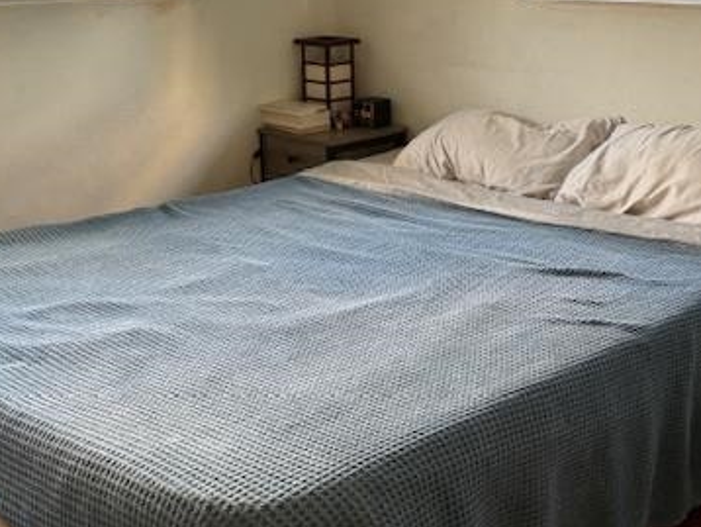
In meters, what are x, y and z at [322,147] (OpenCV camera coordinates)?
(-0.10, -0.40, 3.43)

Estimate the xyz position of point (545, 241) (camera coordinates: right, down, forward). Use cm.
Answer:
(50, -6, 252)

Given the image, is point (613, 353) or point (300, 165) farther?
point (300, 165)

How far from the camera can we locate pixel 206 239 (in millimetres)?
2648

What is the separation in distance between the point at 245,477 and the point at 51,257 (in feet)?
4.13

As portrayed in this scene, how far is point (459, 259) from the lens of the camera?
243 cm

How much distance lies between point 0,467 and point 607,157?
183 centimetres

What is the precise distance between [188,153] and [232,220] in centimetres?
82

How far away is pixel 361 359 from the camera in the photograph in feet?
6.18

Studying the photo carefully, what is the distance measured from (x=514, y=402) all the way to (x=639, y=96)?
5.09 feet

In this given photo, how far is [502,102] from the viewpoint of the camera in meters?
3.31

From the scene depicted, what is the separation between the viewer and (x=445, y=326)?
2033 mm

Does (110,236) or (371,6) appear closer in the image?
(110,236)

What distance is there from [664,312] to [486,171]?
106 centimetres

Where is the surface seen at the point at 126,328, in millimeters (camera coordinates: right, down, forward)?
(-458, 131, 2054)

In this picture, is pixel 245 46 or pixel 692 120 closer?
pixel 692 120

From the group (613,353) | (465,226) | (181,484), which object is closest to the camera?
(181,484)

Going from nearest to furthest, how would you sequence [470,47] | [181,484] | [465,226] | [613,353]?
[181,484]
[613,353]
[465,226]
[470,47]

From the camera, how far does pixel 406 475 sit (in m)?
1.54

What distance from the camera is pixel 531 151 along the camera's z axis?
9.78ft

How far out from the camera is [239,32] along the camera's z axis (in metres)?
3.57

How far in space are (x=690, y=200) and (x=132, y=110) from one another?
72.8 inches

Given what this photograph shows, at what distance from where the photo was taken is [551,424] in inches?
69.7
